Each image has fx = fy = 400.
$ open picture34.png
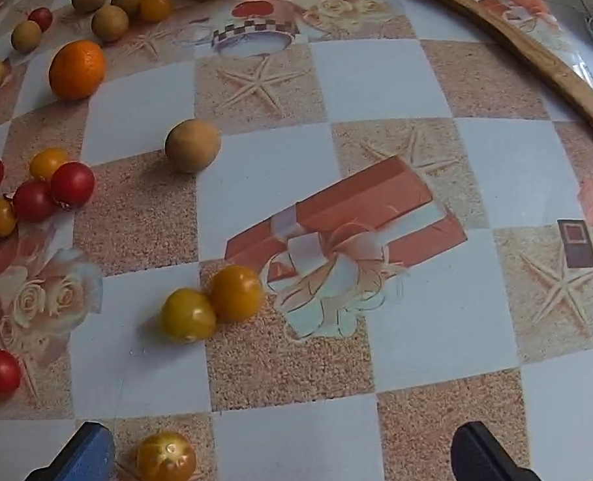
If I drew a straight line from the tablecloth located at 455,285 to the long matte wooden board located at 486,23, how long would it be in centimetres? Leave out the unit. 17.8
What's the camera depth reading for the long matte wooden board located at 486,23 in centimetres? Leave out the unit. 21.1
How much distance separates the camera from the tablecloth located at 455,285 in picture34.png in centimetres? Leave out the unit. 16.1
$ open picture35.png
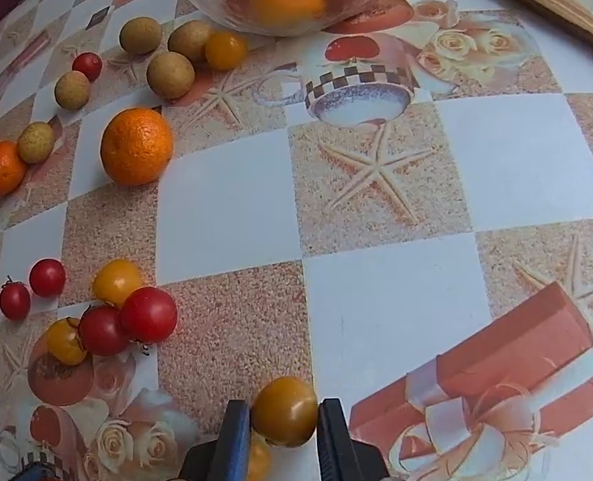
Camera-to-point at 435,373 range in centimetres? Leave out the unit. 12.5
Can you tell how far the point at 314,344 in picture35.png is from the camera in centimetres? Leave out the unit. 14.0
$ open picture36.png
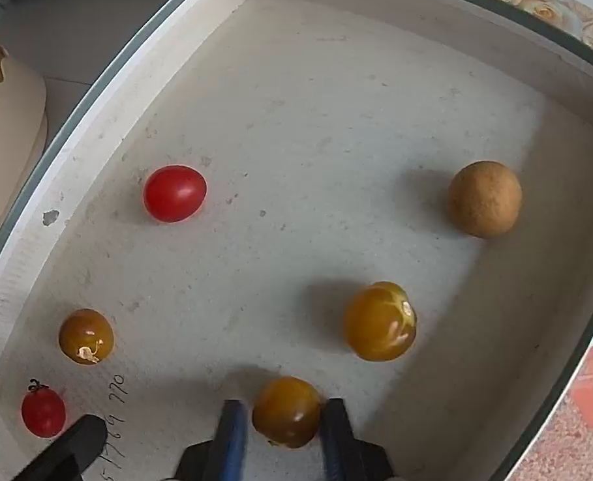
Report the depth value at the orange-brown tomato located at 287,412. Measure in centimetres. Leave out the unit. 10.6
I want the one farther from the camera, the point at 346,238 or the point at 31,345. point at 31,345
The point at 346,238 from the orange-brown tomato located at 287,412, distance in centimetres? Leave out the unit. 6.2
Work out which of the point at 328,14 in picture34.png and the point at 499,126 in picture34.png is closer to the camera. point at 499,126 in picture34.png
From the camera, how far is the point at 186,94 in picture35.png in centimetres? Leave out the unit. 20.3
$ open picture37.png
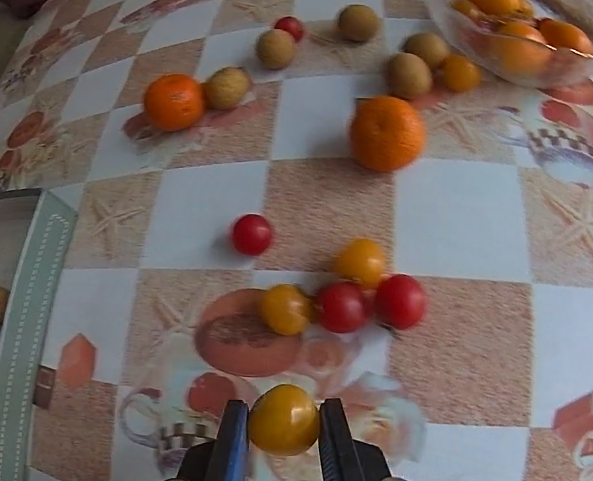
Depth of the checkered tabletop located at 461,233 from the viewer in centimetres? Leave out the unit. 17.5
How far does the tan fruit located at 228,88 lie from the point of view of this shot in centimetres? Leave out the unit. 22.1
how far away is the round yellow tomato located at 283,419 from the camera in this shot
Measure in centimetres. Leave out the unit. 10.3
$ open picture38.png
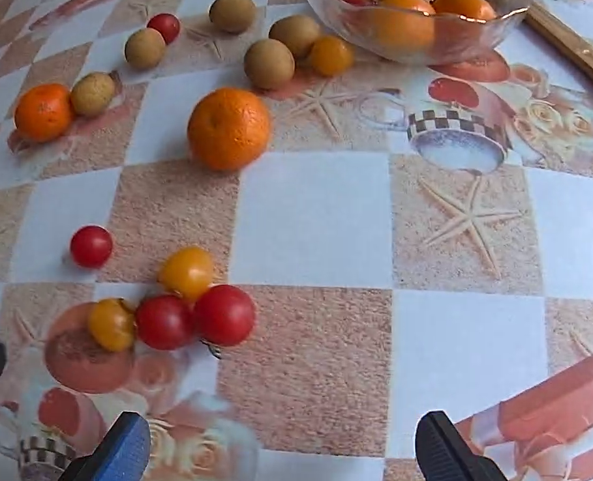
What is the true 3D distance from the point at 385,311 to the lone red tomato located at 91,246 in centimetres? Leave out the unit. 12.6
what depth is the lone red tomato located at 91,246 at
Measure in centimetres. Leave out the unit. 15.9
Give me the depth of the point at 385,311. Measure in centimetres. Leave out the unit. 14.8
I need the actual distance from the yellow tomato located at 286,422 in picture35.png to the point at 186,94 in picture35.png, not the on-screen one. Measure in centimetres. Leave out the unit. 17.4
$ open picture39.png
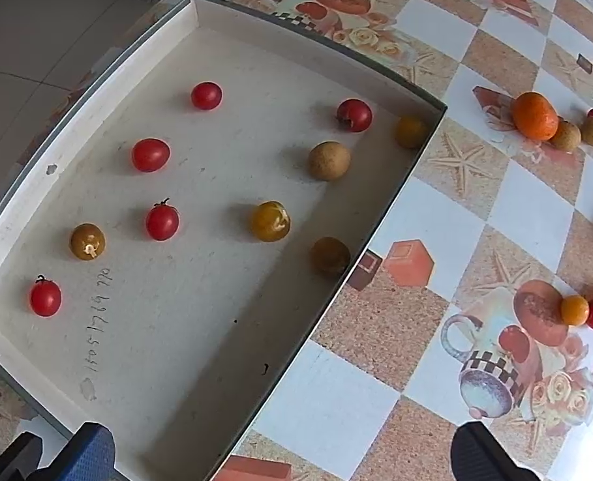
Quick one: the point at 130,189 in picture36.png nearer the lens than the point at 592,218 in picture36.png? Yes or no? No.
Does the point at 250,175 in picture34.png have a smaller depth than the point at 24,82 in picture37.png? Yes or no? Yes.
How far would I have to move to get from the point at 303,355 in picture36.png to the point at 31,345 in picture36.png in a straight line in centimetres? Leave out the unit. 14.0
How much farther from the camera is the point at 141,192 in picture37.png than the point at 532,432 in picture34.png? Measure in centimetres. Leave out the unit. 9.2
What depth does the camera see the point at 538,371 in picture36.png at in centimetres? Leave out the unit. 9.9
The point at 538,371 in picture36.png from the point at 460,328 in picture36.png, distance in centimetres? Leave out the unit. 2.9
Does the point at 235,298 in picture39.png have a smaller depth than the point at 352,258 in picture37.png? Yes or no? No.
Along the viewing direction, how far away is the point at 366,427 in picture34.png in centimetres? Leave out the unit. 14.2
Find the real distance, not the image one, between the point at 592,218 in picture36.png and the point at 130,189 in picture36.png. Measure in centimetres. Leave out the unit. 19.0
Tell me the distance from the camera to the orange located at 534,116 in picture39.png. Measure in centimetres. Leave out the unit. 24.9
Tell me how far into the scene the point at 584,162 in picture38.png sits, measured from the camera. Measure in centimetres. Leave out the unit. 16.4
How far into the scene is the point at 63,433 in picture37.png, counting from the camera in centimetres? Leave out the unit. 17.8
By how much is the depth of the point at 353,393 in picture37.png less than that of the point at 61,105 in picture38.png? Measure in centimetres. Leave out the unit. 3.7
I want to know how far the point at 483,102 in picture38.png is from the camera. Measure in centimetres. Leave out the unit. 18.3
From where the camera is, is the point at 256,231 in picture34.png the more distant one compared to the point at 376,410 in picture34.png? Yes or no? Yes.
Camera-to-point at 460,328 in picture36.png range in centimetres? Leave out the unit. 11.9
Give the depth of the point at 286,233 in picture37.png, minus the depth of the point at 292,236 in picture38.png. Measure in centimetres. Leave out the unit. 3.0
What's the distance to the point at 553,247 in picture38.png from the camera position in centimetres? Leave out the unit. 14.9
